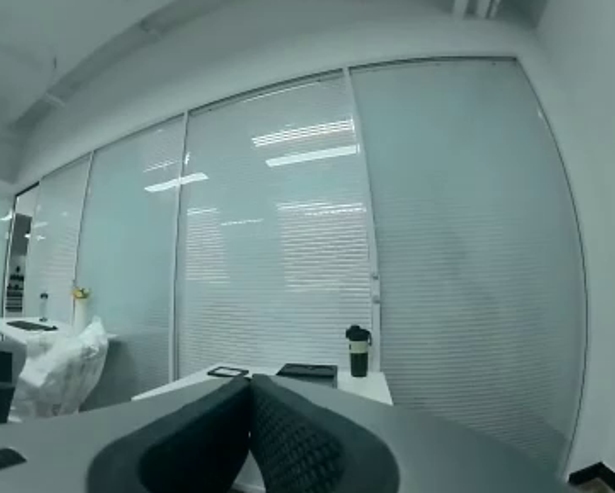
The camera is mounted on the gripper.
- the spot at pixel [70, 311] vs the spot at pixel [404, 246] closest: The spot at pixel [404, 246]
- true distance the spot at pixel [321, 202] to the spot at pixel [70, 311]: 202.4 cm
- camera depth of the spot at pixel [321, 202]: 124.6 cm
- camera depth of the spot at pixel [362, 219]: 119.6 cm
